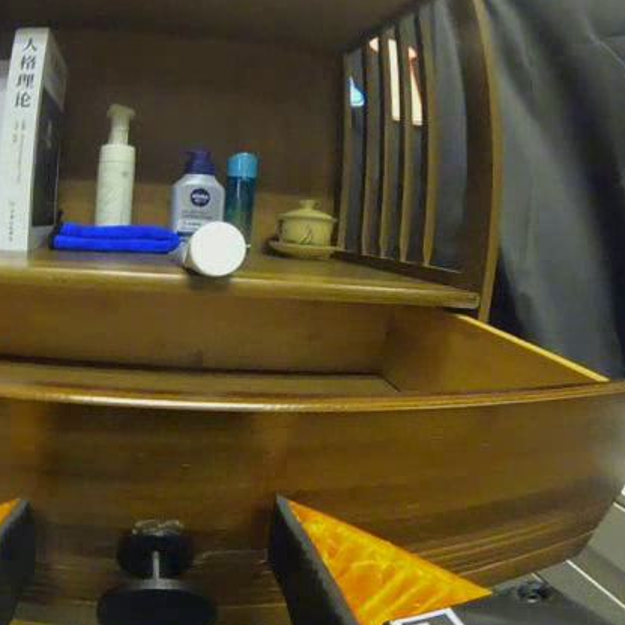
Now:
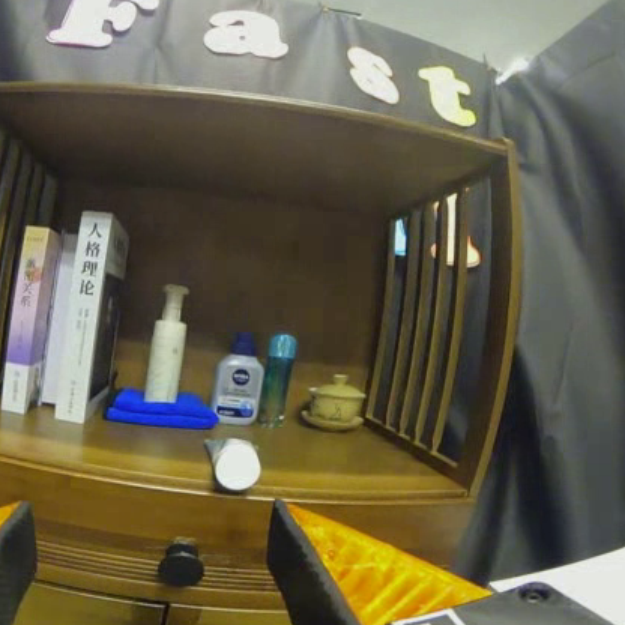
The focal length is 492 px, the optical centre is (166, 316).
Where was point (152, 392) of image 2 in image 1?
[103, 218]
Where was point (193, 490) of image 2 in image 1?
[162, 288]
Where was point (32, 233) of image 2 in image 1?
out of view
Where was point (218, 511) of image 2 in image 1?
[200, 311]
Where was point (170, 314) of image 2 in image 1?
[117, 138]
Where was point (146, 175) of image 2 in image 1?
[83, 10]
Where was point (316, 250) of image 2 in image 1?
[266, 84]
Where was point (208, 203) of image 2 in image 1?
[147, 41]
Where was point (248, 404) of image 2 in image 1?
hidden
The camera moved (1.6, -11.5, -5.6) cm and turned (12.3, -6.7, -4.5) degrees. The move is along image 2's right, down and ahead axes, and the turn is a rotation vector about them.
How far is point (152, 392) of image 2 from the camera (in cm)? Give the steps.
In image 1: (103, 218)
Lens distortion: too large to triangulate
Depth ≈ 63.5 cm
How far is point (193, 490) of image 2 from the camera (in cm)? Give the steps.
In image 1: (162, 288)
Lens distortion: too large to triangulate
Depth ≈ 38.0 cm
